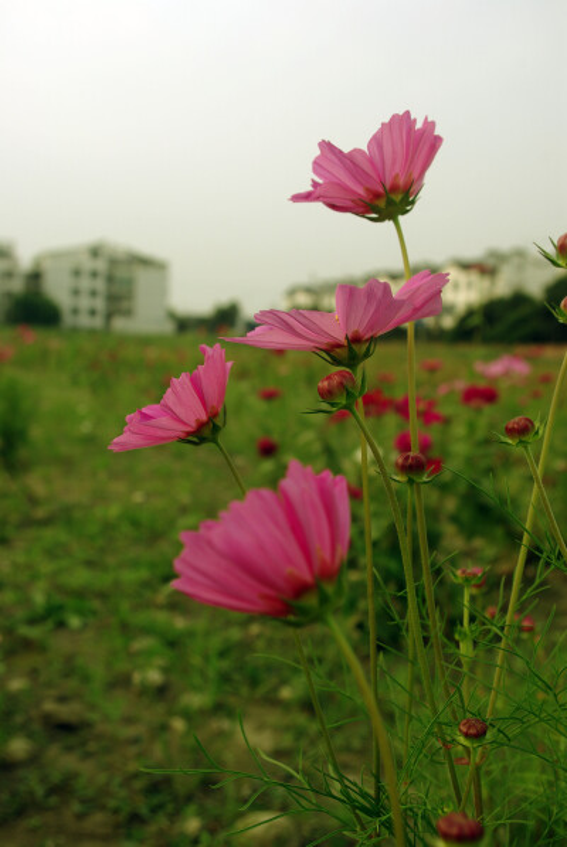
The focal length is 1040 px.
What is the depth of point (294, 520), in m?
0.30
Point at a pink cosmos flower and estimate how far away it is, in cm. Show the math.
Pixel: (349, 316)
Opposite edges: (227, 339), (448, 279)
Apparent span = sqrt((448 - 227)**2 + (339 - 279)**2) = 229 px
Real span ~ 7.2 cm
Distance from the camera = focal length * real span / apparent span = 1040 * 7.2 / 229 = 32.7 cm
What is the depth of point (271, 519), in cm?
29.6
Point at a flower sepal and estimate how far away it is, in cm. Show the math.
Pixel: (390, 206)
Opposite edges: (359, 217), (418, 194)
Apparent span = sqrt((418 - 359)**2 + (217 - 194)**2) = 63 px
Real span ~ 2.1 cm
Distance from the camera = focal length * real span / apparent span = 1040 * 2.1 / 63 = 34.7 cm
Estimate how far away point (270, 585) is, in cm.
29.7
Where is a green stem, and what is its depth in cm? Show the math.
Pixel: (418, 495)
Opposite edges: (397, 218), (452, 715)
Apparent span = sqrt((452 - 397)**2 + (715 - 218)**2) = 500 px
Real span ~ 15.8 cm
Distance from the camera = focal length * real span / apparent span = 1040 * 15.8 / 500 = 32.9 cm
